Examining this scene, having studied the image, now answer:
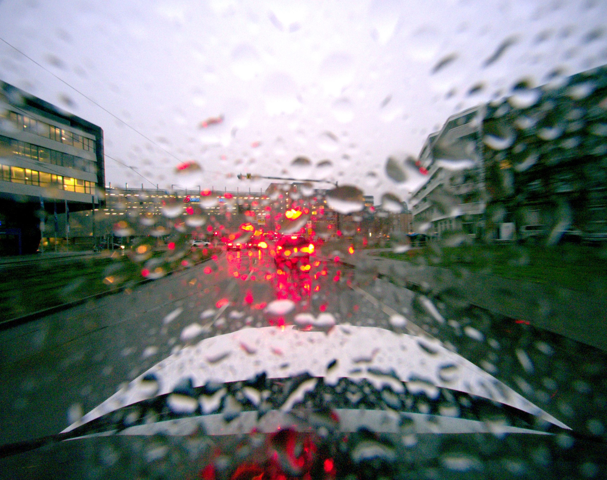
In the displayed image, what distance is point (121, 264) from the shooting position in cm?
1506

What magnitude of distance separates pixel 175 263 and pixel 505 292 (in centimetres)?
1597

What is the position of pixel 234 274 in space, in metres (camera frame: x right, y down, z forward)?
(-3.26, 1.56, 10.13)

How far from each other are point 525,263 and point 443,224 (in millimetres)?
37207

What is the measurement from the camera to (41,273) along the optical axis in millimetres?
11642

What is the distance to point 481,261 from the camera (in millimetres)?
9583

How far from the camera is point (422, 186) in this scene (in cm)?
5386

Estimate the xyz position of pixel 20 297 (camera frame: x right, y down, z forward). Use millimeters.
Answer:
(-7526, 1520, 5951)

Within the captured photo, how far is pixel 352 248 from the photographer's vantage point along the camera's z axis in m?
26.8

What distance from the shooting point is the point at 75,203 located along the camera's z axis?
38661 mm

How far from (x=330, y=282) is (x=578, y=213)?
3431 cm

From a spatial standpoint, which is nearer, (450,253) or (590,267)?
(590,267)

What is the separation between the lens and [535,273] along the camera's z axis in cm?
723

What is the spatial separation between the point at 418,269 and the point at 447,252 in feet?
27.1

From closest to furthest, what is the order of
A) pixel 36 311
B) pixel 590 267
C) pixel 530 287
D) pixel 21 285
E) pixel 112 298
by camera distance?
pixel 36 311
pixel 530 287
pixel 112 298
pixel 590 267
pixel 21 285

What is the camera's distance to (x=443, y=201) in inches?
1531

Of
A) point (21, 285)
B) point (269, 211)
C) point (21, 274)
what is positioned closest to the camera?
point (21, 285)

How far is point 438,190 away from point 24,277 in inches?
1981

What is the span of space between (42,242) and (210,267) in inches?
1058

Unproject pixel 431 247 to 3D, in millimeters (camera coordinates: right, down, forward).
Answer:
(10840, 763, 19890)

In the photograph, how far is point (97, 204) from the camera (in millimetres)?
39909

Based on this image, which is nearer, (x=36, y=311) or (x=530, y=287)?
(x=36, y=311)

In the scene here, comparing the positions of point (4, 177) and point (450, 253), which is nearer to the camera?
point (450, 253)
